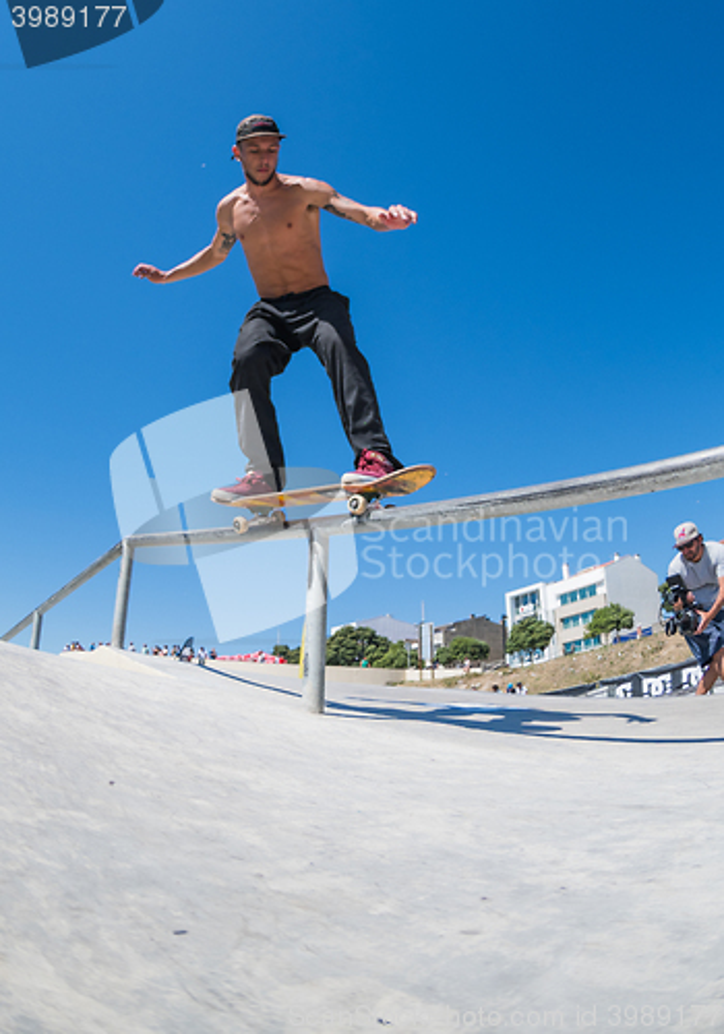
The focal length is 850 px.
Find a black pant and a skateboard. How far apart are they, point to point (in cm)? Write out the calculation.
Black pant: pixel (274, 358), depth ≈ 330.5 cm
Skateboard: pixel (332, 493), depth ≈ 316.0 cm
Offset in the image plane ≈ 57.8 cm
Depth offset = 330.5 − 316.0 = 14.5 cm
Total distance = √(offset in the image plane² + depth offset²) = √(57.8² + 14.5²) = 59.6 cm
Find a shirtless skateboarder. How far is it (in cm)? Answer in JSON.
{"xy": [288, 307], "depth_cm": 336.6}
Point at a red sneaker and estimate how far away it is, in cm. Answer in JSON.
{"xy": [243, 489], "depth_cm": 325.2}
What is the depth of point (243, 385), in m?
3.260
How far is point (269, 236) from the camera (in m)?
3.371
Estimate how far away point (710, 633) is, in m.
4.206
